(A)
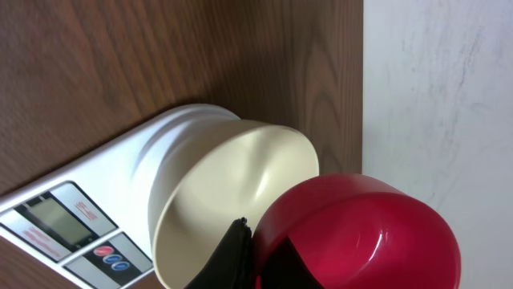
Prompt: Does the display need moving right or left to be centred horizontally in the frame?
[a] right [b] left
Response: [a] right

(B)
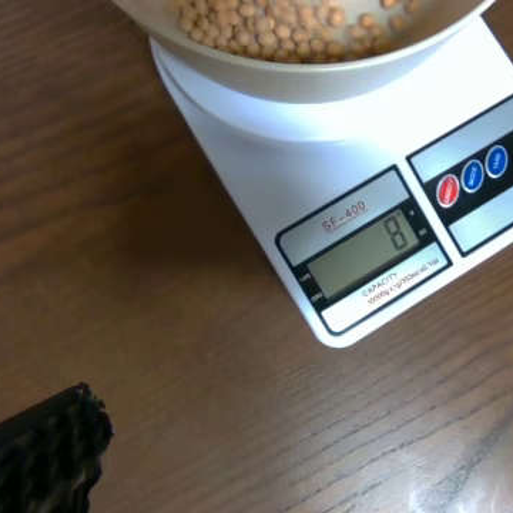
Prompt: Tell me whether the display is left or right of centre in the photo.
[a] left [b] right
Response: [b] right

